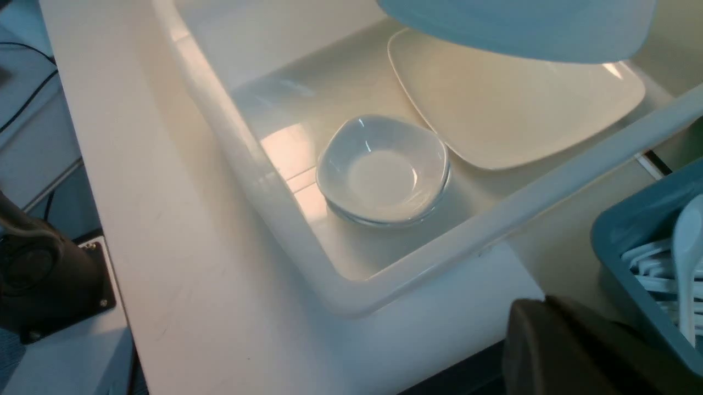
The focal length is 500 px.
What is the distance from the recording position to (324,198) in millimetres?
541

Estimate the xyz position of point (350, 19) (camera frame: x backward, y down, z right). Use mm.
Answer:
(-635, -238, -15)

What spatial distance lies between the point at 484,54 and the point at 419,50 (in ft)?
0.263

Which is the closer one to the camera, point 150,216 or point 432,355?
point 432,355

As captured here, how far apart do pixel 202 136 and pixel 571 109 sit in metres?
0.424

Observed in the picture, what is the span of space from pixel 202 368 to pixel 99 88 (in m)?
0.395

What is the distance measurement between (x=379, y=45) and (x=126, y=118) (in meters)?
0.328

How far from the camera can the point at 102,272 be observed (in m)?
0.521

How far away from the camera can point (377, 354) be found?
18.14 inches

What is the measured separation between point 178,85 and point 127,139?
0.311 ft

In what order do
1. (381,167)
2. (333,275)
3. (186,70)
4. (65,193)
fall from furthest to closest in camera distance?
1. (65,193)
2. (381,167)
3. (186,70)
4. (333,275)

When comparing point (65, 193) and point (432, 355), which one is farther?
point (65, 193)

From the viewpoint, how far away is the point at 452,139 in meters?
0.555

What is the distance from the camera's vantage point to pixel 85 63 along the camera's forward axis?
660 mm

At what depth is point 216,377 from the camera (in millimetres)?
460

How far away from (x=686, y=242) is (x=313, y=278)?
35.4cm

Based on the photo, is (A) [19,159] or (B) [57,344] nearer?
(B) [57,344]

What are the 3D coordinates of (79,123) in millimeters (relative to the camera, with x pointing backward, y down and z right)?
(-614, -102, -345)

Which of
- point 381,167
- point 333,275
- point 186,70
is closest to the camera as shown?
point 333,275

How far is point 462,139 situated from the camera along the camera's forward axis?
1.817ft

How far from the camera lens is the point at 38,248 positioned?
0.429m

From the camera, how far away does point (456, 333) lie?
0.466 m

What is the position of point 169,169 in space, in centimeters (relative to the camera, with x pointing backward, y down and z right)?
(-57.3, -4.3, -22.0)
